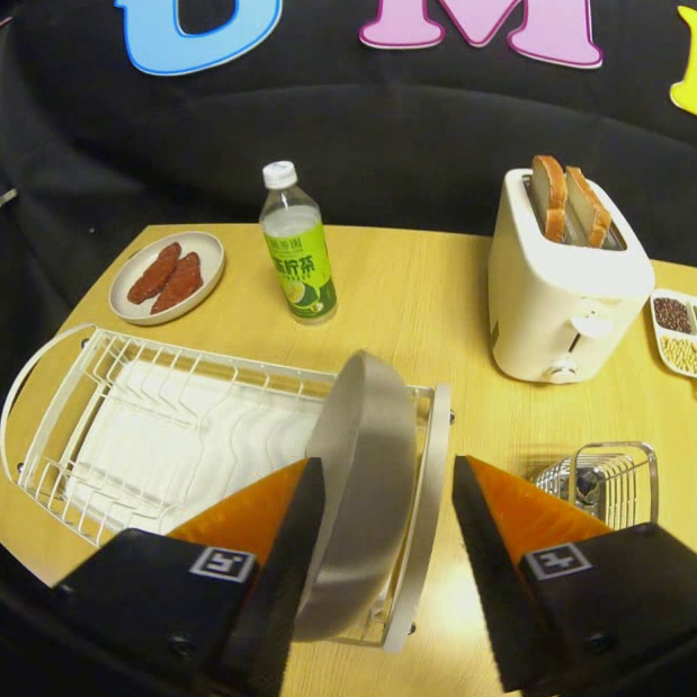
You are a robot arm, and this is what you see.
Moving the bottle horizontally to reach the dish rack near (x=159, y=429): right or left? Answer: Left.
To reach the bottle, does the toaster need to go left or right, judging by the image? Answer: Left.
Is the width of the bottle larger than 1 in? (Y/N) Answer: Y.
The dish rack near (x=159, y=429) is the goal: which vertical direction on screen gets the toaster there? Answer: Down.
